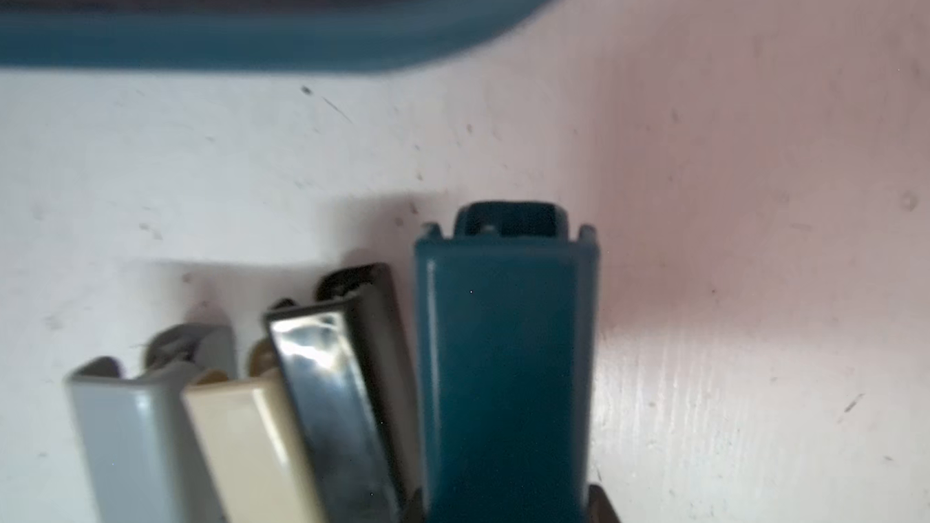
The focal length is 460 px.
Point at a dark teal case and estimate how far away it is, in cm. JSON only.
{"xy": [503, 373], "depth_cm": 6.9}
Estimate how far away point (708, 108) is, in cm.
13.0
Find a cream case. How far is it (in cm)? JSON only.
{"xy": [261, 482], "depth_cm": 12.7}
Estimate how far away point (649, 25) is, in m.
0.127
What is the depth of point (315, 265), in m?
0.146
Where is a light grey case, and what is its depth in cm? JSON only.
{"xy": [147, 482], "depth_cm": 12.9}
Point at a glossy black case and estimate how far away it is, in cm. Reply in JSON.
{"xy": [340, 409], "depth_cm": 12.1}
